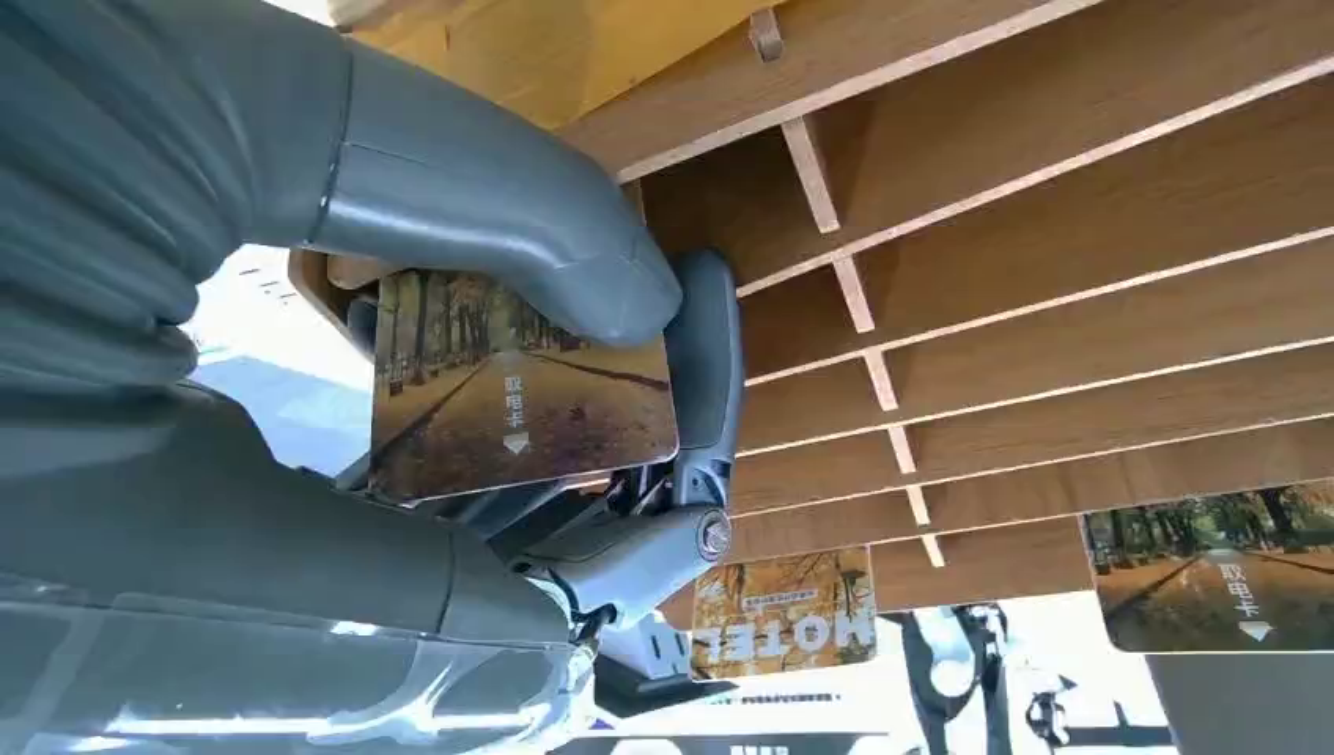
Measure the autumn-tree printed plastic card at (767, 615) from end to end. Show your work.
Actual size: about 5.5 cm
Edge pixels: (692, 625), (874, 603)
Size in the image = sqrt((874 - 692)^2 + (625 - 603)^2) = 183 px
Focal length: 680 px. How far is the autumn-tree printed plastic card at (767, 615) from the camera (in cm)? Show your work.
Depth = focal length * actual size / size in the image = 680 * 5.5 / 183 = 20.4 cm
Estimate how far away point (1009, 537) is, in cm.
21.2
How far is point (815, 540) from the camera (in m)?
0.207
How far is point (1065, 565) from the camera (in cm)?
20.3
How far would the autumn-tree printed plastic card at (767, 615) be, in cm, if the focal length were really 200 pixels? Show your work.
Depth = focal length * actual size / size in the image = 200 * 5.5 / 183 = 6.0 cm
